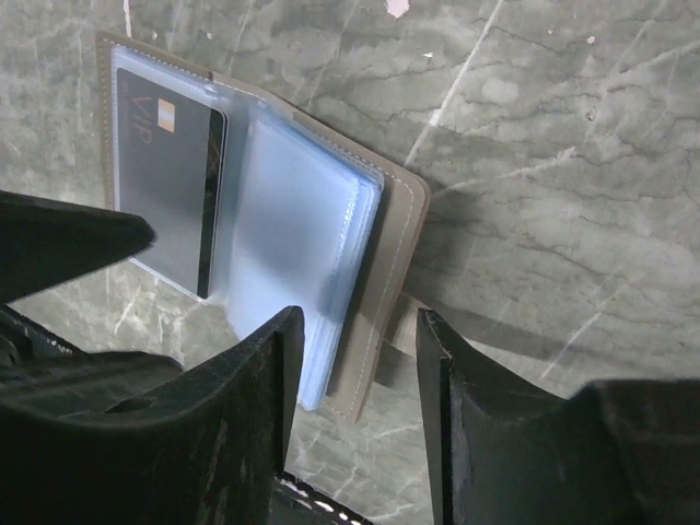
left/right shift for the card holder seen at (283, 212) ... 2.8 cm to the left
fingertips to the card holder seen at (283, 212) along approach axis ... 3.8 cm
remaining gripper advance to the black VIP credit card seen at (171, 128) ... 7.3 cm
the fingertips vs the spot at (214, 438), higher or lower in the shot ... higher
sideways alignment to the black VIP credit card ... 7.4 cm to the left
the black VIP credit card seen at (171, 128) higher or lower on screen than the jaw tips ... higher
